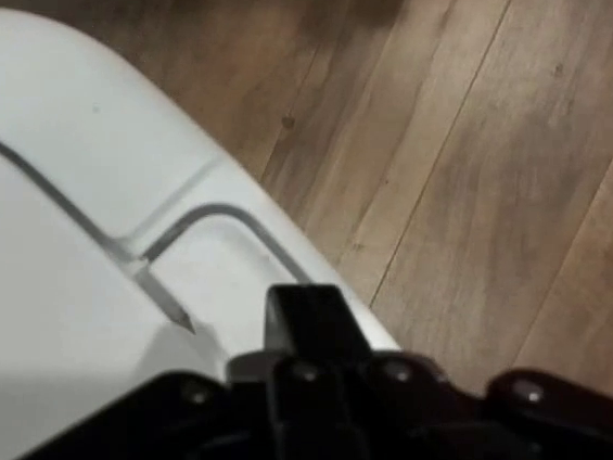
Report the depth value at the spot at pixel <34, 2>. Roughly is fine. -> 0.78 metres
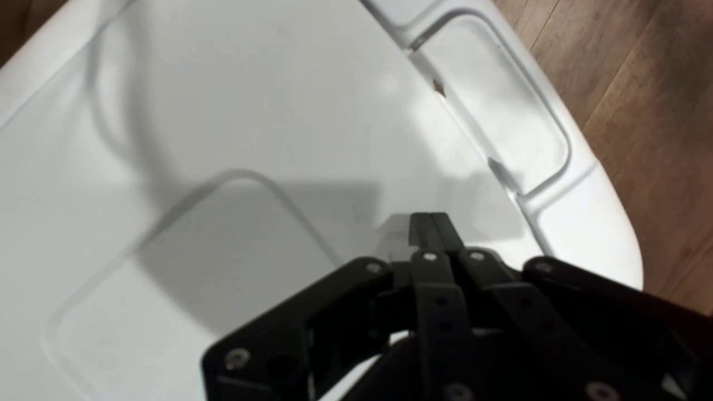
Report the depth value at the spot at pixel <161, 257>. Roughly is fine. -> 0.20 metres
